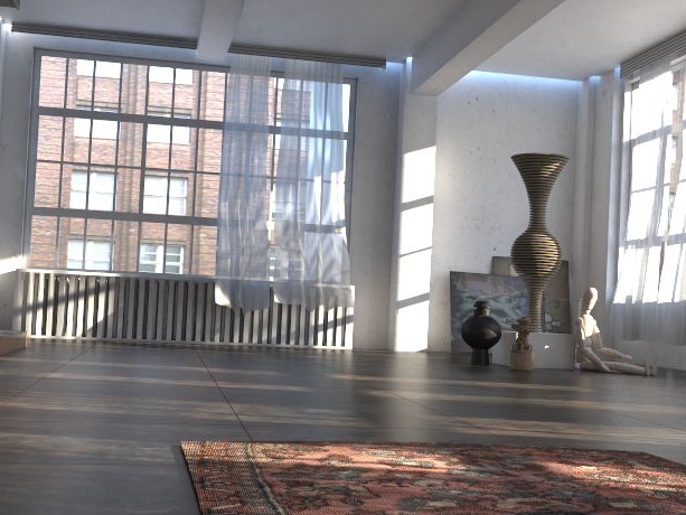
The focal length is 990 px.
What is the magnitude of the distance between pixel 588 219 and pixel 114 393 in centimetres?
967

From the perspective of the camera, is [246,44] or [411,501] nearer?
[411,501]

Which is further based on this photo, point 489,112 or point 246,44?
point 489,112

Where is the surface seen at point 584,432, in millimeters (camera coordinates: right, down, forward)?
(1136, 823, 4603)

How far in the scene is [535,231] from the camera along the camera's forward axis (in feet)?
35.6

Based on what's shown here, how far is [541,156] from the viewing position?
10647 mm

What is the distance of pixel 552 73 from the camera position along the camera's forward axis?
13.9 meters

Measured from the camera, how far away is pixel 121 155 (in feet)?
43.2

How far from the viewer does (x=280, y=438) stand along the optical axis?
397 cm

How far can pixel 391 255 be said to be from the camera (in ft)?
45.2

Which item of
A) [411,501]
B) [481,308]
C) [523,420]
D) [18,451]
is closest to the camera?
[411,501]

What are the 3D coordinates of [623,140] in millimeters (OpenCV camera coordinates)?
(3807, -1586, 13338)

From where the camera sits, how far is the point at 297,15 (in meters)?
11.8

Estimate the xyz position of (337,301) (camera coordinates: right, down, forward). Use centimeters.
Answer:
(-7, 56, 1257)

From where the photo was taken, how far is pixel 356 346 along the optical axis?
1362 cm

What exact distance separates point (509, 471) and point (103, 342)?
9.64 metres

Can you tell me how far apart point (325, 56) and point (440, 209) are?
2644 mm

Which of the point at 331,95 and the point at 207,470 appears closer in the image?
the point at 207,470

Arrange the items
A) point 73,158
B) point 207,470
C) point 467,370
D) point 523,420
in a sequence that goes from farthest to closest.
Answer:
point 73,158 > point 467,370 > point 523,420 > point 207,470

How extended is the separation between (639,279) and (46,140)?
7741 mm

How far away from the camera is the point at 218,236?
42.7 ft

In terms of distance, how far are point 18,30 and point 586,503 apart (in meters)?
11.6

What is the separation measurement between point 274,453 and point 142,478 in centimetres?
57
